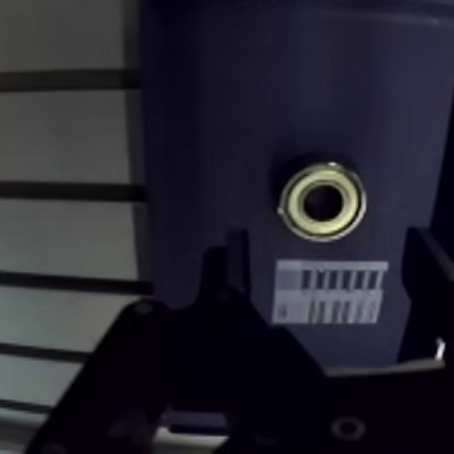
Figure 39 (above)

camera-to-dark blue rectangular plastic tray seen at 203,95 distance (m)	0.202
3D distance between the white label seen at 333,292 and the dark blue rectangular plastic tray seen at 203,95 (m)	0.107
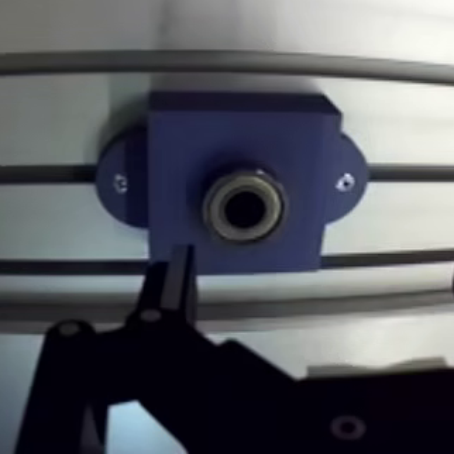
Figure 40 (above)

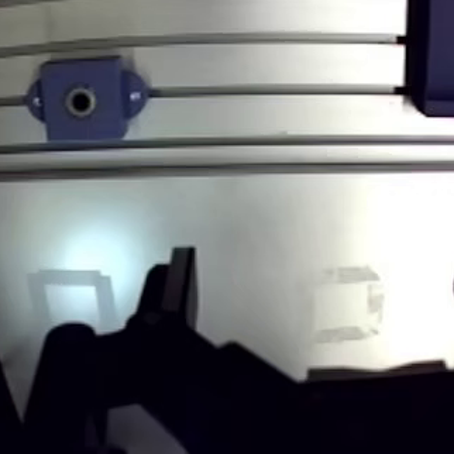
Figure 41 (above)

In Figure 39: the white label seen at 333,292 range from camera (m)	0.241
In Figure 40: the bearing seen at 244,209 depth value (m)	0.216
